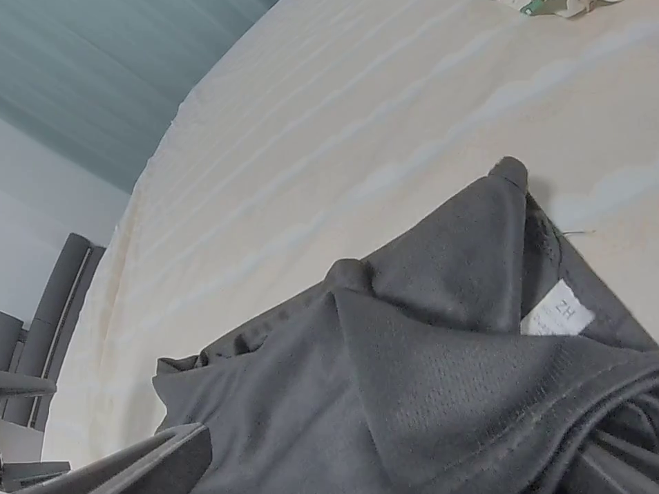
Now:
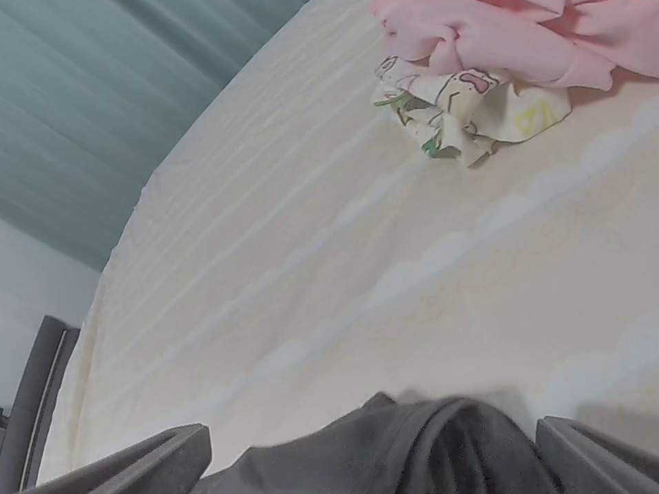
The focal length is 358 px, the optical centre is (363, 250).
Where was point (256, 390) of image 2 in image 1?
[344, 214]
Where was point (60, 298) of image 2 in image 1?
[87, 216]
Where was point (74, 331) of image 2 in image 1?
[100, 247]
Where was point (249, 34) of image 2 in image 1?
out of view
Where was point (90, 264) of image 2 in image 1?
[120, 185]
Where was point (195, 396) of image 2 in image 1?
[262, 244]
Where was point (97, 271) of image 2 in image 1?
[128, 188]
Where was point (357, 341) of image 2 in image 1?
[465, 150]
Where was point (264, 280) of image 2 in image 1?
[349, 129]
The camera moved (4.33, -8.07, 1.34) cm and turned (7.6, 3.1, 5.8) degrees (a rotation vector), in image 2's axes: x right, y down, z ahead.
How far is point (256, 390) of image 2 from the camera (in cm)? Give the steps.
Match in image 1: (344, 214)
Lens distortion: too large to triangulate
Depth ≈ 21.8 cm
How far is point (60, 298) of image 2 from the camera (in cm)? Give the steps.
Match in image 1: (87, 216)
Lens distortion: too large to triangulate
Depth ≈ 188.3 cm
